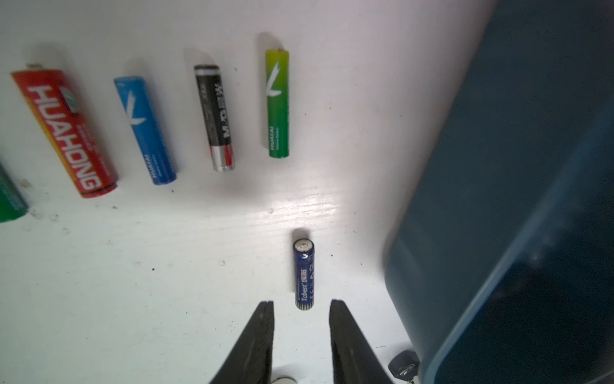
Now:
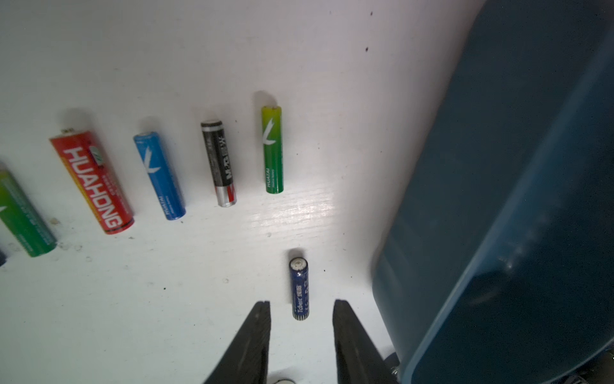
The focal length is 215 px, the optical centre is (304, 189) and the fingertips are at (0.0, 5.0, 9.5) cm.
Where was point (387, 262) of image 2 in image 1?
[404, 246]
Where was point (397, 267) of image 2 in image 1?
[416, 251]
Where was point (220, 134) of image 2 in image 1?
[216, 81]
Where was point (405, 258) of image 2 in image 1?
[427, 238]
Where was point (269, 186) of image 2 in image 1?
[273, 149]
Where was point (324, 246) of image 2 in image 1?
[332, 227]
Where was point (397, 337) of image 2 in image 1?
[416, 334]
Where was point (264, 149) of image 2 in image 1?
[268, 103]
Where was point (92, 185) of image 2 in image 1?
[64, 135]
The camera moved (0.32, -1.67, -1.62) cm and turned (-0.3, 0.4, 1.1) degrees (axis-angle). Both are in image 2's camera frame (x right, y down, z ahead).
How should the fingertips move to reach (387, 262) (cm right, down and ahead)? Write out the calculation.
Same point in image 1: (404, 246)
Lens distortion: small
Corrected for the turn = (404, 246) rotated by (0.3, -0.4, -1.1) degrees = (403, 243)
Shift in y = 243 − 262 = -19 px
Pixels from centre = 243 − 189 = 54 px
Depth = (focal length × move down − pixels from centre × move ahead) / shift = (215 × (-1.67) − 54 × (-1.62)) / (-19) = (-359.05 − (-87.48)) / (-19) = -271.57 / (-19) = 14.3 cm
Right of the camera ≈ 5.5 cm
Down from the camera ≈ 4.6 cm
Offset = (right, down, depth) − fingertips = (5.5, 4.6, 14.3) − (0.0, 5.0, 9.5) = (5.5, -0.4, 4.8) cm
Is that point where the fingertips would close? no
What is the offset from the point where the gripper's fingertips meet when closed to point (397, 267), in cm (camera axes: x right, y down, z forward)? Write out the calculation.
Same point in image 1: (416, 251)
Lens distortion: small, but non-square pixels can throw off triangulation
Depth by eye ≈ 13.7 cm
Right of the camera ≈ 5.9 cm
Down from the camera ≈ 4.6 cm
Offset = (right, down, depth) − fingertips = (5.9, 4.6, 13.7) − (0.0, 5.0, 9.5) = (5.9, -0.4, 4.2) cm
Is that point where the fingertips would close? no
